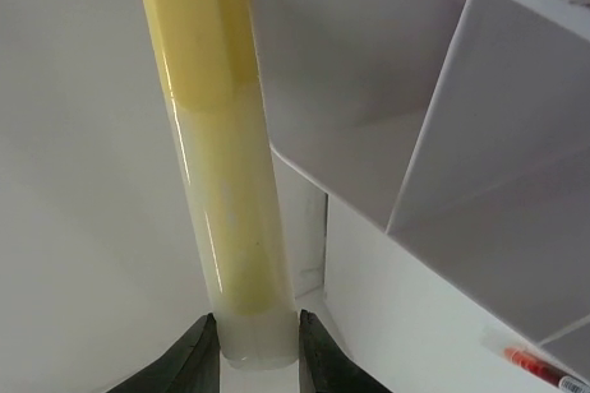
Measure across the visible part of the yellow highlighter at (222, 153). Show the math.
Physical size ≈ 2.2 cm
Opposite edges: (181, 162), (268, 144)
Size in pixels = sqrt((268 - 181)^2 + (162 - 144)^2) = 89 px
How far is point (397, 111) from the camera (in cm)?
17.4
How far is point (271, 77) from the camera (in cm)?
14.4
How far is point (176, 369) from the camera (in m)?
0.097
